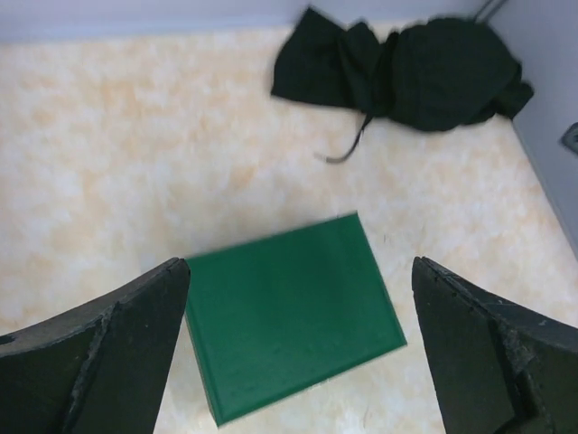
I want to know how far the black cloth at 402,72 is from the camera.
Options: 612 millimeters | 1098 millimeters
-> 612 millimeters
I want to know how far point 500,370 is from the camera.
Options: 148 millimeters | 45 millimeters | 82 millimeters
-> 82 millimeters
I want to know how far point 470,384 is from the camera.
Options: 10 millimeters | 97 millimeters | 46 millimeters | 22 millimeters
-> 97 millimeters
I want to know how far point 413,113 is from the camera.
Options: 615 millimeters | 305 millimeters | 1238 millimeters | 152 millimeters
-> 615 millimeters
